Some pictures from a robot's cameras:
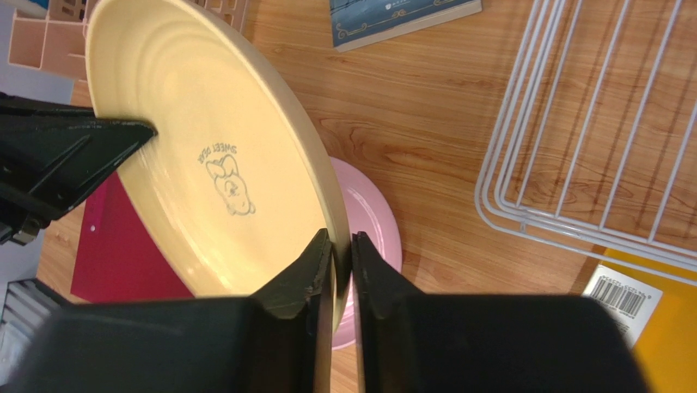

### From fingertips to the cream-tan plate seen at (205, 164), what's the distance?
4.4 in

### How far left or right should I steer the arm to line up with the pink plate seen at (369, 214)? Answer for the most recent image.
1.0 in right

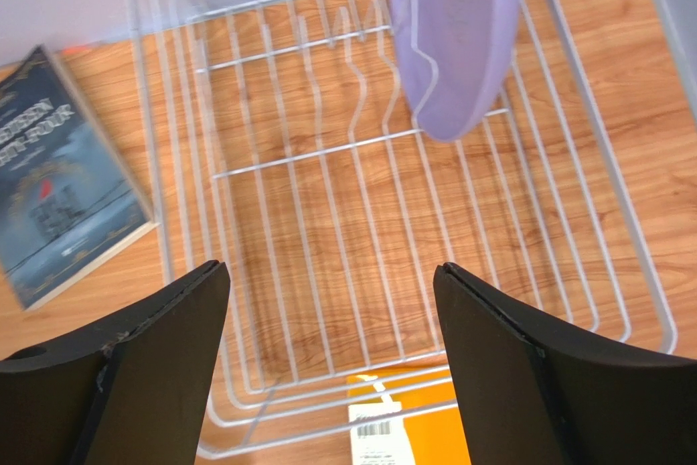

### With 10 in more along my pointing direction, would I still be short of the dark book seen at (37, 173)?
nope

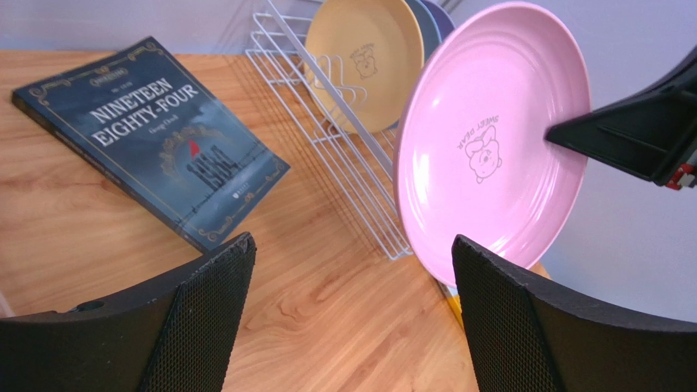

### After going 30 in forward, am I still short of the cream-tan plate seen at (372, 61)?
nope

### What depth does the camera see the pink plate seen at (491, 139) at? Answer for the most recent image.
10.9 in

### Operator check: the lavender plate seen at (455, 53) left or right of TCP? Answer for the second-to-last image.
right

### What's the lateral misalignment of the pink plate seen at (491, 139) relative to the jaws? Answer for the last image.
4.2 in right

